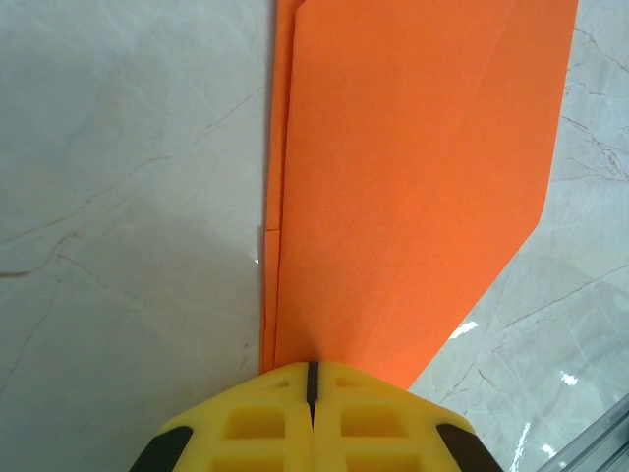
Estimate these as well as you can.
The paper located at x=413, y=177: lateral and vertical shift needed to align the TCP? Measure in cm. Digits only. Count left and up as positive. -2.4, +4.4
how far do the fingers have to go forward to get to the paper located at x=413, y=177
Measure in cm. Digits only. 2.2
